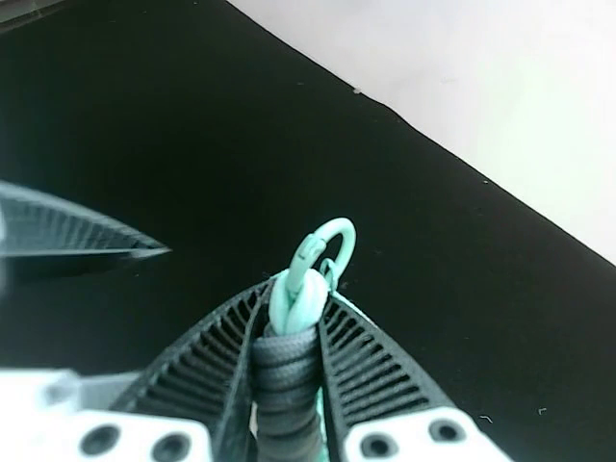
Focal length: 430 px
Out of the point at column 590, row 27 and the point at column 474, row 243, the one further from the camera is the point at column 474, row 243.
Seen from the camera, the point at column 441, row 20 lies at a depth of 0.436 m.
Relative to the camera, the pale strip @ column 501, row 87 sits at a depth of 0.439 m.
The point at column 577, row 386 sits 0.370 m from the camera.
From the pale strip @ column 501, row 87 to the point at column 237, row 189 it is 0.286 m.
For the point at column 237, row 189 versus the point at column 477, row 167, the deeper object is the point at column 477, row 167.
Looking through the camera, the point at column 111, row 280 is about 0.374 m away.
Going straight from the point at column 590, row 27 to the point at column 441, row 20 covers 0.136 m.
